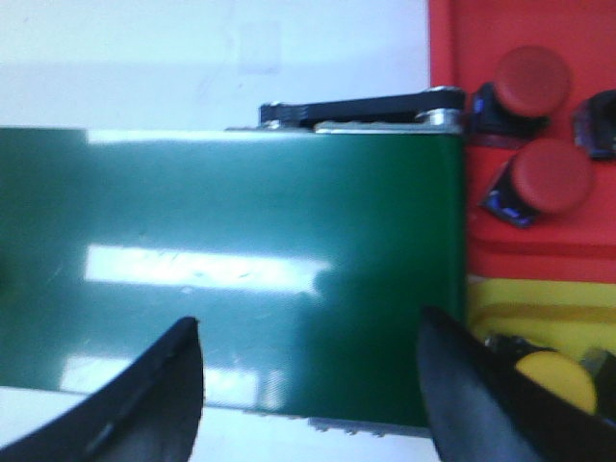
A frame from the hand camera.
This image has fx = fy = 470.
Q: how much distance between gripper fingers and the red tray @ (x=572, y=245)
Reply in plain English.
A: From the fingertips, the distance to the red tray @ (x=572, y=245) comes to 24.4 cm.
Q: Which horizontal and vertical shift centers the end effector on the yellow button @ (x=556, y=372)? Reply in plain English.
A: Lining up the fingers on the yellow button @ (x=556, y=372) means moving them 11.2 cm to the right and 7.3 cm down.
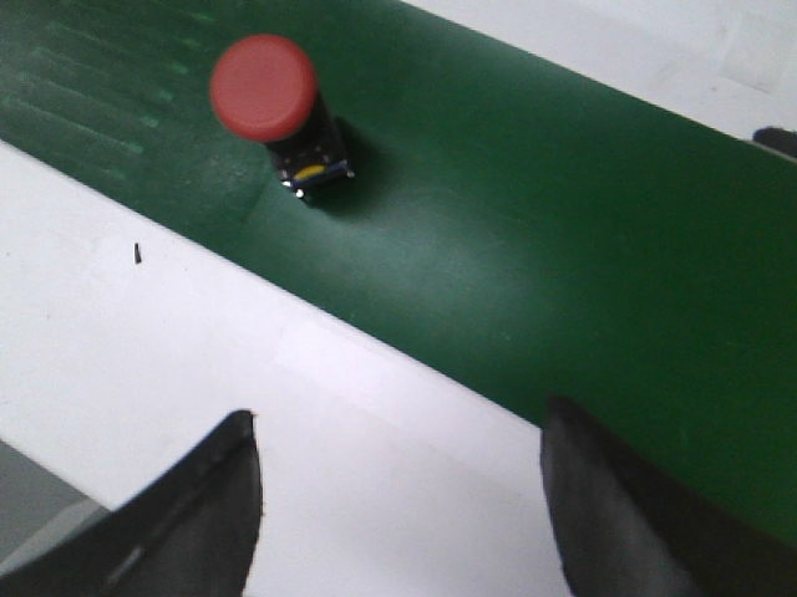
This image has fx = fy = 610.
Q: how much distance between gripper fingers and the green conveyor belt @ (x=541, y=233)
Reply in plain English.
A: From the fingertips, the distance to the green conveyor belt @ (x=541, y=233) comes to 17.4 cm.
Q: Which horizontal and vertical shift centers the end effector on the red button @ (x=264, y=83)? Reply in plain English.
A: Lining up the fingers on the red button @ (x=264, y=83) means moving them 4.8 cm to the left and 6.1 cm up.
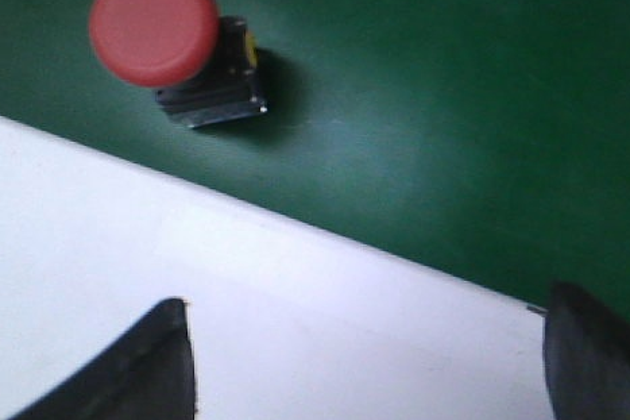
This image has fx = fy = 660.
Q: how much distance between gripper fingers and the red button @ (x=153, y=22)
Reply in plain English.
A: From the fingertips, the distance to the red button @ (x=153, y=22) comes to 12.5 cm.
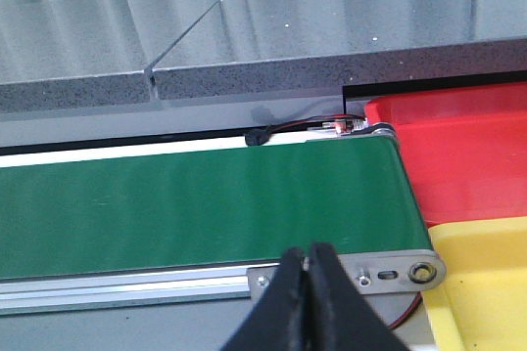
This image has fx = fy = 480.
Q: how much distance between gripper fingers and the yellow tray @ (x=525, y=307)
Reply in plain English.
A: From the fingertips, the distance to the yellow tray @ (x=525, y=307) comes to 25.9 cm.
